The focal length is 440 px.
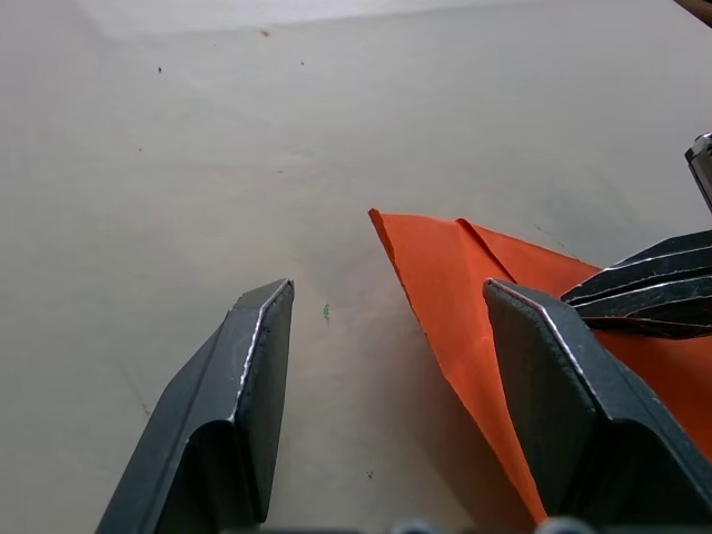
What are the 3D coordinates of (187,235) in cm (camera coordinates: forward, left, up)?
(12.8, 4.9, 0.9)

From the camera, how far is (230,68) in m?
0.176

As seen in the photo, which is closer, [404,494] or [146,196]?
[404,494]

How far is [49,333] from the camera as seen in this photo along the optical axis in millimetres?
102

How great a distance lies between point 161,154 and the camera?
0.142 metres

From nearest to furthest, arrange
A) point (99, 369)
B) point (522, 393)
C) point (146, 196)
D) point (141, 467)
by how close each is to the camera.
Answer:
point (141, 467), point (522, 393), point (99, 369), point (146, 196)

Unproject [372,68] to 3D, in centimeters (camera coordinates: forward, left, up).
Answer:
(20.5, -0.8, 9.1)

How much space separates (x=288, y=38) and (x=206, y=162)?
0.089 meters

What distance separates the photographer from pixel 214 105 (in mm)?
162

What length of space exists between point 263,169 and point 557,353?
0.375 ft

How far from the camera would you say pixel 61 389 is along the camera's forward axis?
96 mm

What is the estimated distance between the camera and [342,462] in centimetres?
10.2

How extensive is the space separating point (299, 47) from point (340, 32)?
2.8 centimetres

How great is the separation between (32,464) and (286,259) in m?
0.075

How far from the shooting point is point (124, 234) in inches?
4.80

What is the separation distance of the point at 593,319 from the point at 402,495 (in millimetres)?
83

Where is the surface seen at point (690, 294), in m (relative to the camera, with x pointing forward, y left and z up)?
(0.126, -0.097, -0.009)

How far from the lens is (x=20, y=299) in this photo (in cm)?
10.5

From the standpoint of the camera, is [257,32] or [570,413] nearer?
[570,413]

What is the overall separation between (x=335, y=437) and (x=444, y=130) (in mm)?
141

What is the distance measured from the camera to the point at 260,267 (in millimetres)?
128

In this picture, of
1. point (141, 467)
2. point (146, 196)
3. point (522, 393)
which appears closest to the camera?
point (141, 467)

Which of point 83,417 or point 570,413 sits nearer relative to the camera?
point 570,413
